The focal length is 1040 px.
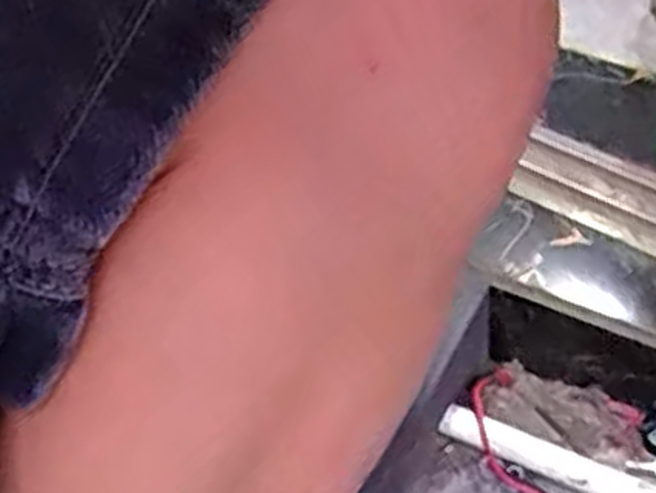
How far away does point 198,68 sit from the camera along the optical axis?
0.18 metres

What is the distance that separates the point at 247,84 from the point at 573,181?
0.55m

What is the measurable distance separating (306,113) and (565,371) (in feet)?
1.69

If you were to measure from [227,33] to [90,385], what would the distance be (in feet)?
0.32

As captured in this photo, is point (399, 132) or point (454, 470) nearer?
point (399, 132)

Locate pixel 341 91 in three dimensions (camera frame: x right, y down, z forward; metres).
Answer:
(0.003, -0.029, 0.195)

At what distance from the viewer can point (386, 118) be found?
19.9 cm

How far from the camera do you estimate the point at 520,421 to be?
2.200 ft

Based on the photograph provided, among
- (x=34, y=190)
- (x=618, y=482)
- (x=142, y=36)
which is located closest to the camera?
(x=142, y=36)

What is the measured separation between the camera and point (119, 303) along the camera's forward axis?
22.5 centimetres

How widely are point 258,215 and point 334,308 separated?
0.03 metres

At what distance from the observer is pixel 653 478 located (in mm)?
620

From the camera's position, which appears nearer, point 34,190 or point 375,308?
point 34,190

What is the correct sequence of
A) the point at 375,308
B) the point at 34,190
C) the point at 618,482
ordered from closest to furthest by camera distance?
the point at 34,190, the point at 375,308, the point at 618,482

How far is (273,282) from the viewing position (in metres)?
0.22

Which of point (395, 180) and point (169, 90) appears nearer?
point (169, 90)

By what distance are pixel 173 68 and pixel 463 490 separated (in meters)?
0.50

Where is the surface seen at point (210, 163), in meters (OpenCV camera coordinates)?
(-0.023, -0.016, 0.205)

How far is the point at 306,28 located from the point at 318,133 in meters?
0.02

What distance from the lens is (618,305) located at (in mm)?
643

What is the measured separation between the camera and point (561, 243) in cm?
68.0

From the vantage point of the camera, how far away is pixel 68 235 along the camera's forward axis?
206 mm

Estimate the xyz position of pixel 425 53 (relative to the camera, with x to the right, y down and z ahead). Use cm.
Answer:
(1.8, -3.5, 19.0)
